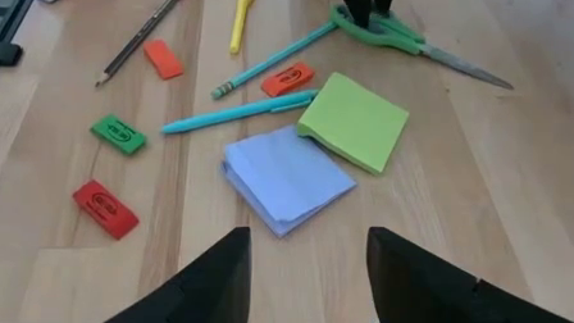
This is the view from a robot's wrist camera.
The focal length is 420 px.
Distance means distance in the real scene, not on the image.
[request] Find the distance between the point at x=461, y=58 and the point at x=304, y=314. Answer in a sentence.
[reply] As the crow flies, the point at x=461, y=58 to the point at x=304, y=314 is 12 in.
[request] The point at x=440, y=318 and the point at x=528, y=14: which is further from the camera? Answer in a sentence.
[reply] Depth comparison of the point at x=440, y=318 and the point at x=528, y=14: the farther is the point at x=528, y=14.
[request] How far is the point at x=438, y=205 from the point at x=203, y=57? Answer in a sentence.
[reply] In the real scene, the point at x=438, y=205 and the point at x=203, y=57 are separated by 10 in, point to point.
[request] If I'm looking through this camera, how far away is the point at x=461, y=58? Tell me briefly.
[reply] The scene depth at the point at x=461, y=58 is 17 in.
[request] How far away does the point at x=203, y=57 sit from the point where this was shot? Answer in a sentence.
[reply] From the viewpoint of this photo, the point at x=203, y=57 is 16 in away.
